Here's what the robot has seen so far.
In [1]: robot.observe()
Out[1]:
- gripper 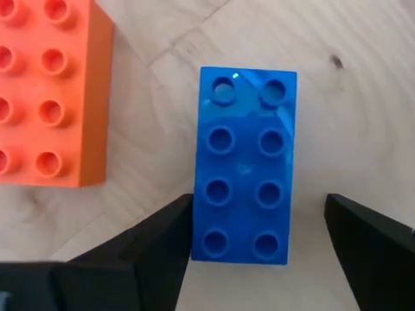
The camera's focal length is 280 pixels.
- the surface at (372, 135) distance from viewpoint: 9.3 centimetres
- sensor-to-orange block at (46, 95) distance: 8.9 centimetres
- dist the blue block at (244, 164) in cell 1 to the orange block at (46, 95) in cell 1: 6.4 centimetres
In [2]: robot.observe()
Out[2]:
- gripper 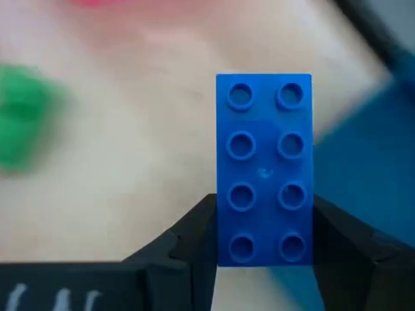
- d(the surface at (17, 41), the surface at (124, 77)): 7.3 centimetres
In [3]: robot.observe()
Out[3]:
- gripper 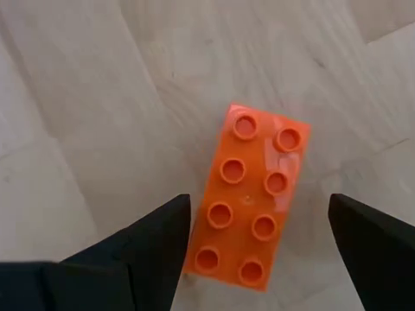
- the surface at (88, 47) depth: 11.9 centimetres
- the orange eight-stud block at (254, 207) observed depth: 9.3 centimetres
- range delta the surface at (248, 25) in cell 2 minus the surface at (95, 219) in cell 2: 7.5 centimetres
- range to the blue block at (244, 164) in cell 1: 7.8 centimetres
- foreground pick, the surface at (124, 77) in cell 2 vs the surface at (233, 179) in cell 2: The surface at (233, 179) in cell 2
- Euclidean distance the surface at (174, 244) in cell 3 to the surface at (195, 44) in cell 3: 7.9 centimetres
